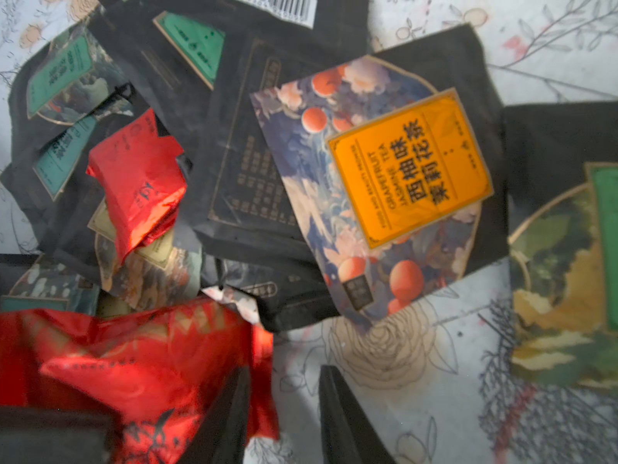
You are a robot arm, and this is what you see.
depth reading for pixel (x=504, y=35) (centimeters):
11.3
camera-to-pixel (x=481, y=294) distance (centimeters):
10.1
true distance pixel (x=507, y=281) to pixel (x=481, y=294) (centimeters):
0.9
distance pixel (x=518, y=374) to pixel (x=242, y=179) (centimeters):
10.9
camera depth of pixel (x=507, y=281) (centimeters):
10.1
